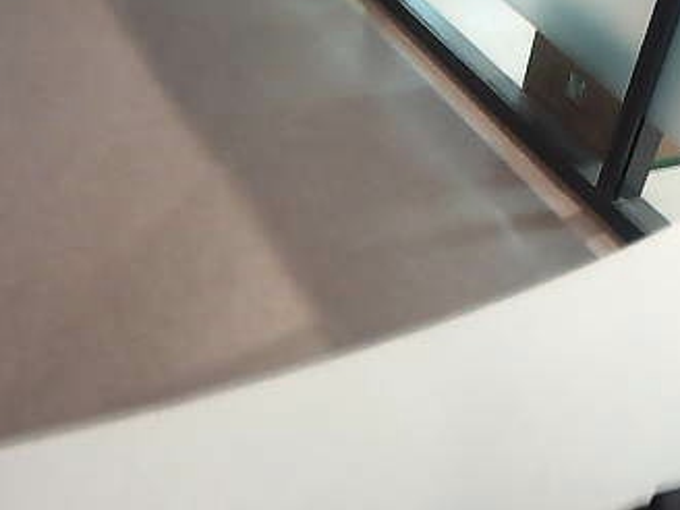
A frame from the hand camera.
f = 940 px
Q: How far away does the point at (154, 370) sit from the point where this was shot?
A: 1.59 m.
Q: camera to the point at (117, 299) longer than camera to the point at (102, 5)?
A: No.
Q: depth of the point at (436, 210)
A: 2.04 m.
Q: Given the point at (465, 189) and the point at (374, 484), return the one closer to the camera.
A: The point at (374, 484).
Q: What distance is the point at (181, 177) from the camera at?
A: 2.05 m.
